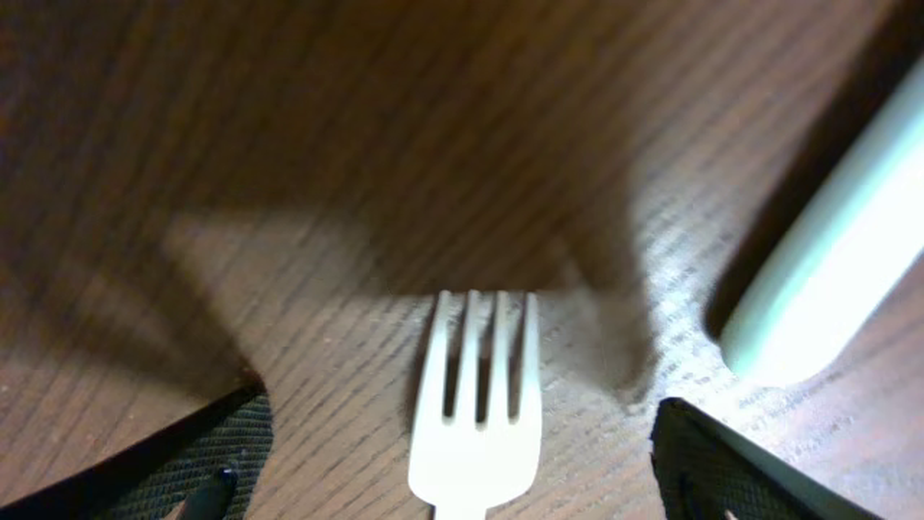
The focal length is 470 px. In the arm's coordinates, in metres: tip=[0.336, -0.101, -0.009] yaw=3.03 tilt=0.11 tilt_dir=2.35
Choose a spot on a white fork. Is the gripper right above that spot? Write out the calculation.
White fork: at (472, 457)
Where the gripper would land: (456, 430)
Offset right in the image: about 0.003 m
Offset up in the image: about -0.003 m
Image right, in the arm's axes = (cos(yaw), sin(yaw)) = (cos(3.03), sin(3.03)) = (-0.994, 0.111)
Image up, in the arm's axes = (-sin(yaw), cos(yaw)) = (-0.111, -0.994)
Move = offset right * image right + offset up * image up = 0.003 * (-0.994, 0.111) + (-0.003) * (-0.111, -0.994) = (-0.003, 0.003) m
Goal = tip + move = (0.336, -0.101) + (-0.003, 0.003) = (0.333, -0.098) m
Distance to move = sqrt((-0.003)^2 + 0.003^2) = 0.004 m
Lined up (within 0.02 m)? 0.004 < 0.02, so yes
